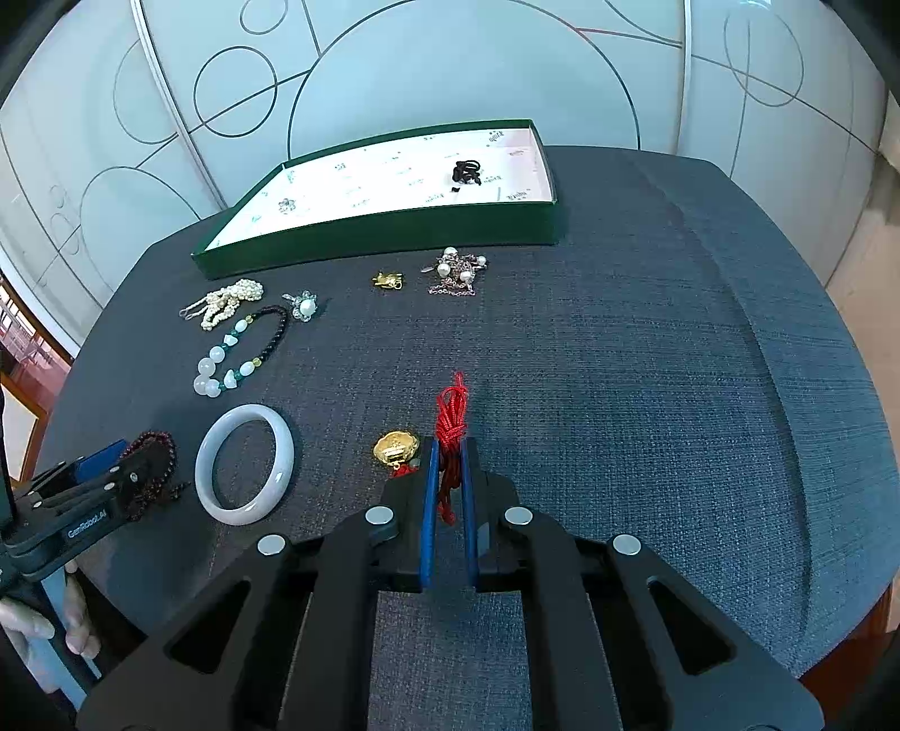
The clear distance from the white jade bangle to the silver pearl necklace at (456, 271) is 5 inches.
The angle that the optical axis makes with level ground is 54 degrees.
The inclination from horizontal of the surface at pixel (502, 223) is 87 degrees.
